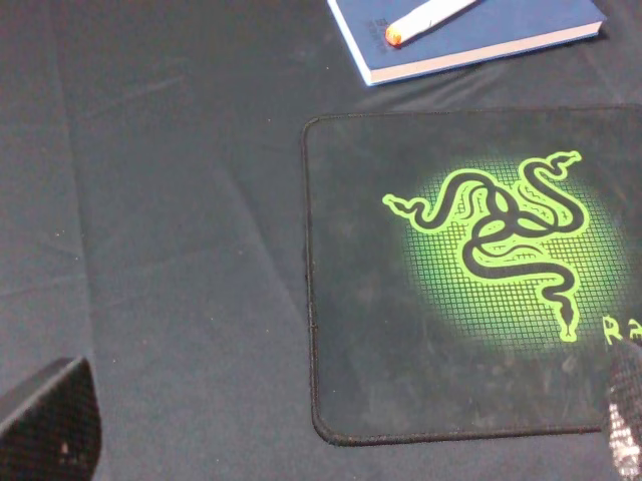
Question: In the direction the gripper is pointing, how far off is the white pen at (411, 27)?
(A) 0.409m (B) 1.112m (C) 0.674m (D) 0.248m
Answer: A

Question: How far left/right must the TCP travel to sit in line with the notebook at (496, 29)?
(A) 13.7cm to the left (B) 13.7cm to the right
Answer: B

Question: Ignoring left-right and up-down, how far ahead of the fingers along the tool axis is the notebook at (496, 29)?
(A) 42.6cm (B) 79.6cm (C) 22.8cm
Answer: A

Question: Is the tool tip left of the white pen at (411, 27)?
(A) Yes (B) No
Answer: A

